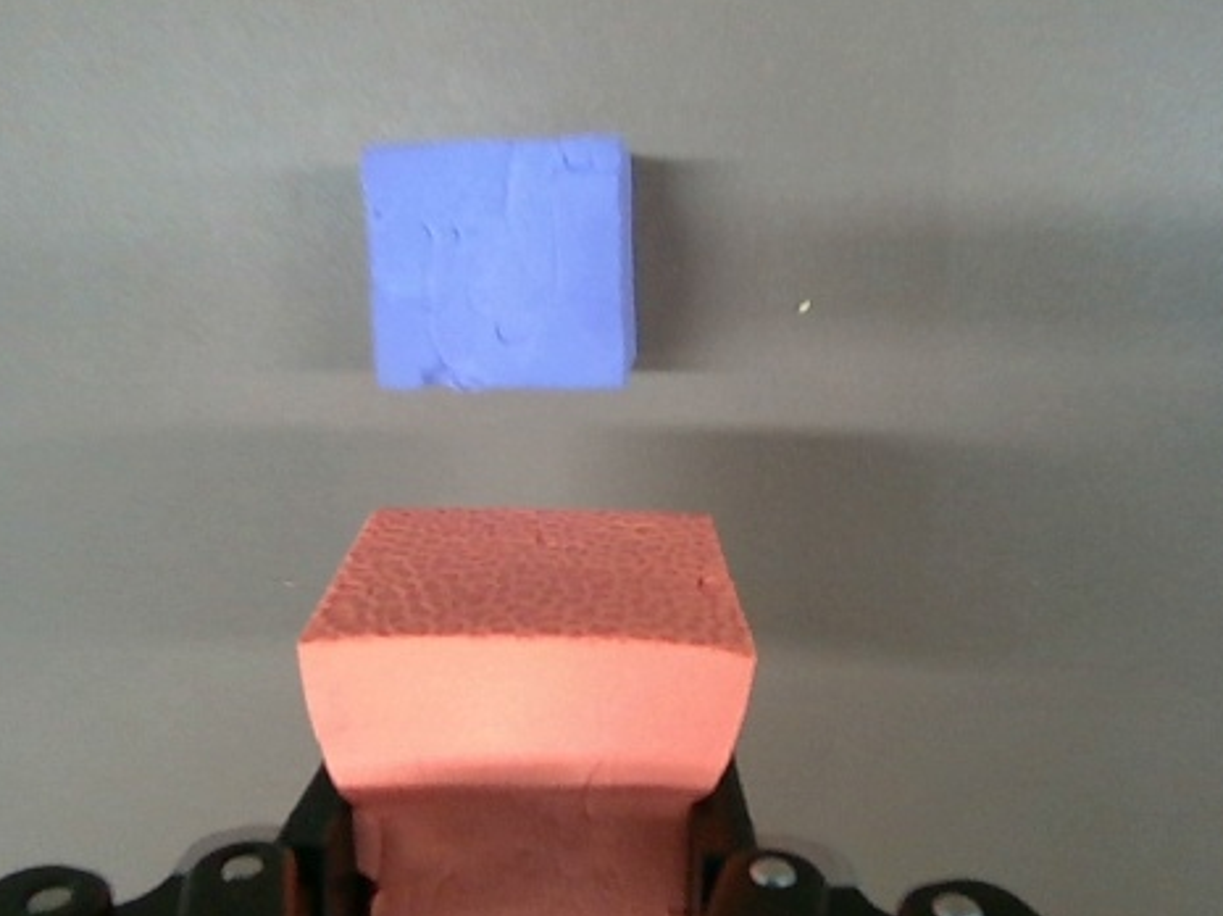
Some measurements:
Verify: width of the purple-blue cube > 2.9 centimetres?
Yep.
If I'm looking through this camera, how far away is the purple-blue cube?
Around 23.8 centimetres.
